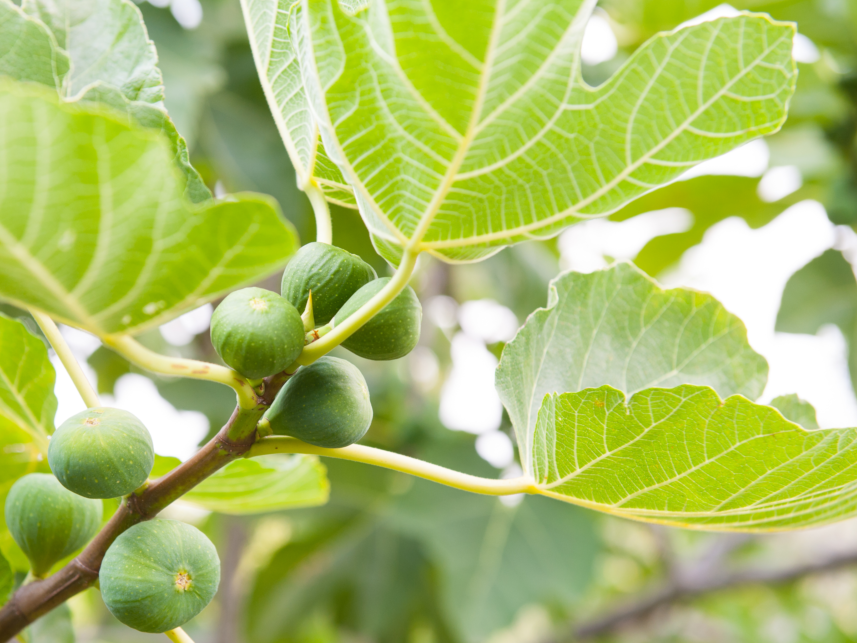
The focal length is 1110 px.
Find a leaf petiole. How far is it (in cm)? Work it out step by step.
Location: (396, 465)
Endpoints: (255, 441), (540, 492)
Apparent span = sqrt((540 - 255)^2 + (492 - 441)^2) = 290 px
Physical span ≈ 9.2 cm
Depth = focal length * physical span / apparent span = 1110 * 9.2 / 290 = 35.2 cm
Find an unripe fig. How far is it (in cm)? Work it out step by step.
Location: (159, 575)
Endpoints: (103, 601), (214, 549)
Apparent span = sqrt((214 - 103)^2 + (601 - 549)^2) = 123 px
Physical span ≈ 3.8 cm
Depth = focal length * physical span / apparent span = 1110 * 3.8 / 123 = 34.3 cm
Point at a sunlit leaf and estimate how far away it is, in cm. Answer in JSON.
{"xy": [57, 209], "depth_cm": 26.5}
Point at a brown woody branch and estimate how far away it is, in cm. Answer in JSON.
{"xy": [92, 555], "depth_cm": 36.9}
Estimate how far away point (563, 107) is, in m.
0.309
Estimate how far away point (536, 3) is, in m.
0.289
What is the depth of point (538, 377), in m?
0.396
